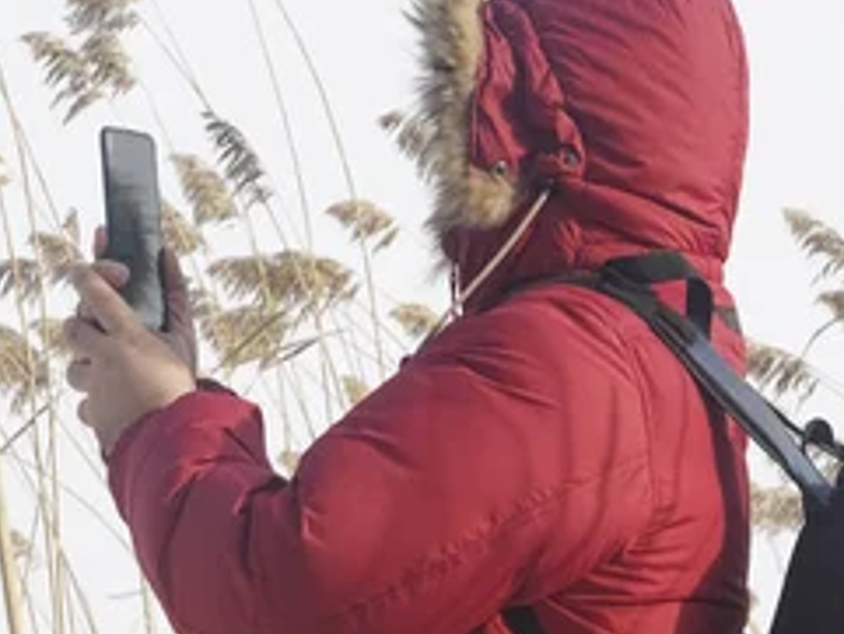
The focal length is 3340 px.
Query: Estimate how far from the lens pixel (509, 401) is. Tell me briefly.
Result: 6.3 ft from the camera.
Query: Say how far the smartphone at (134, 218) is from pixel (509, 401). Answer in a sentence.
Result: They're about 1.0 ft apart.
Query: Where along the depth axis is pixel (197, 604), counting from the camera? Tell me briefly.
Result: Close to 6.3 ft.
